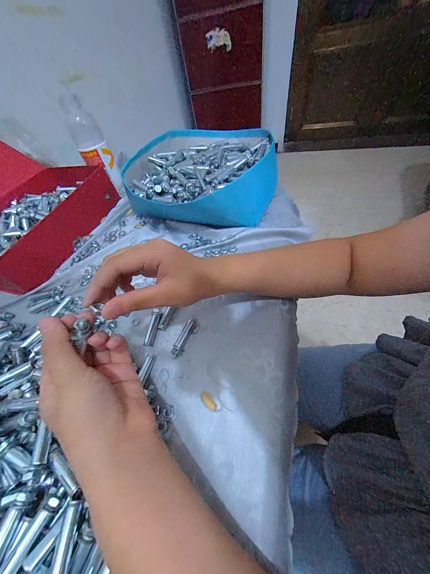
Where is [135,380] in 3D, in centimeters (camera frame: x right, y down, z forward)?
(-7.2, 8.5, 18.7)

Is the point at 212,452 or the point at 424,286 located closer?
the point at 212,452

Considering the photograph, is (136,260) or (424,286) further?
(424,286)

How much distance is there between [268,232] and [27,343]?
378 millimetres

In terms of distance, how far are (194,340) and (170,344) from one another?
3.2 cm

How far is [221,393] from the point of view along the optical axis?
22.7 cm

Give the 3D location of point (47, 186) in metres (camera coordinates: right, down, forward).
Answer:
(-0.390, -0.235, 0.478)

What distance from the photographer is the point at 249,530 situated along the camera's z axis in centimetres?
16.5

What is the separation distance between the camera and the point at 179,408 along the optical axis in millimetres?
223

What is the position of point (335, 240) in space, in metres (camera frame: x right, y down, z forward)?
(0.171, -0.066, 0.291)

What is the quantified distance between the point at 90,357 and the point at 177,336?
4.31 inches

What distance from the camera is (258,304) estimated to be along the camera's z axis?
28.3cm

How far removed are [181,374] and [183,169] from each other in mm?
326

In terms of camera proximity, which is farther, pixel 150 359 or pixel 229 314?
pixel 229 314

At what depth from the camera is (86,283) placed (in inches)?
13.87

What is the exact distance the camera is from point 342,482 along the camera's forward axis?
0.316 m

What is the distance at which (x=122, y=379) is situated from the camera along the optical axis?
18.1 centimetres

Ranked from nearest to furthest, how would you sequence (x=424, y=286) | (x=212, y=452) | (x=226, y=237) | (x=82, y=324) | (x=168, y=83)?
(x=82, y=324), (x=212, y=452), (x=424, y=286), (x=226, y=237), (x=168, y=83)

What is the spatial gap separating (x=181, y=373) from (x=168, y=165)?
37.9cm

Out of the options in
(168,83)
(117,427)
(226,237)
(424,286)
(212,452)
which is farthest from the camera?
(168,83)

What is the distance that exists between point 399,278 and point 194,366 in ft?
0.899

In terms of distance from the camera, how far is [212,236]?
1.222ft

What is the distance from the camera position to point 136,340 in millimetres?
277
